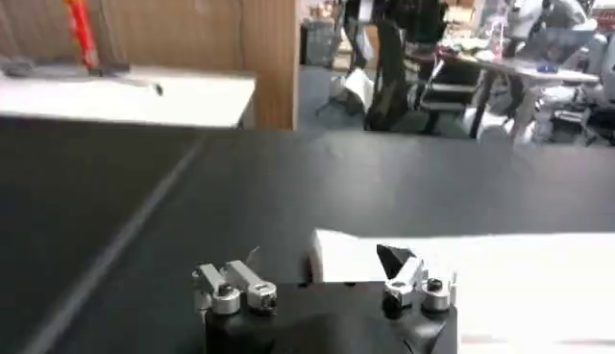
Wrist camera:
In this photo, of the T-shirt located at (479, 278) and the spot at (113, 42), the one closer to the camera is the T-shirt located at (479, 278).
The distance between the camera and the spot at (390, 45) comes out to 65 inches.
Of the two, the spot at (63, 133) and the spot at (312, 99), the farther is the spot at (312, 99).
